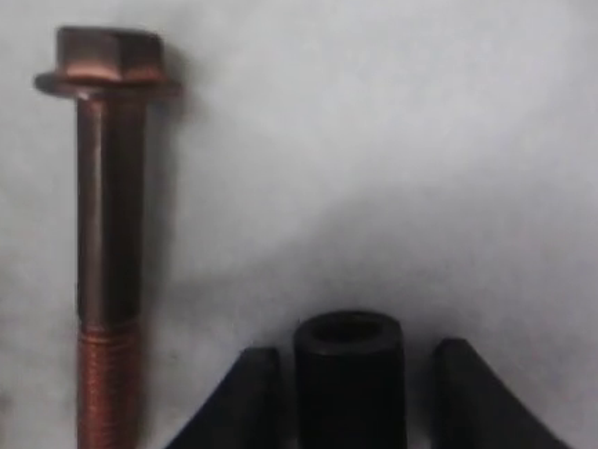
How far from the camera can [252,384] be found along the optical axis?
102 mm

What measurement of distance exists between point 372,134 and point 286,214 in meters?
0.019

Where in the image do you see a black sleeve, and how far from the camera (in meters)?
(351, 440), 0.103 meters

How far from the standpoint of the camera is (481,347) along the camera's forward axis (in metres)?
0.116

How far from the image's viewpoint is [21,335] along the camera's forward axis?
12.0 cm

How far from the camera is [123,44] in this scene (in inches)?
3.71

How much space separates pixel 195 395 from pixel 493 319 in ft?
0.174

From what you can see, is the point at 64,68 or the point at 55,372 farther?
the point at 55,372

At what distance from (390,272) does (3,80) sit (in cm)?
6.8

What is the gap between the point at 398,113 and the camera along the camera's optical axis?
0.106 meters

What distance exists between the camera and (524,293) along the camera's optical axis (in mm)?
113

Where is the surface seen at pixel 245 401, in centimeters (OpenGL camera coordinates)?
(-0.7, -2.5, -9.7)

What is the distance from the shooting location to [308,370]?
0.338 ft

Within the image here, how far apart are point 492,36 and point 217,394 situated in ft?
0.222

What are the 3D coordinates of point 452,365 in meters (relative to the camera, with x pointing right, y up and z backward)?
(0.023, -0.021, -0.103)

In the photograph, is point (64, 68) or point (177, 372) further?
point (177, 372)

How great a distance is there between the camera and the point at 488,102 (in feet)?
0.344
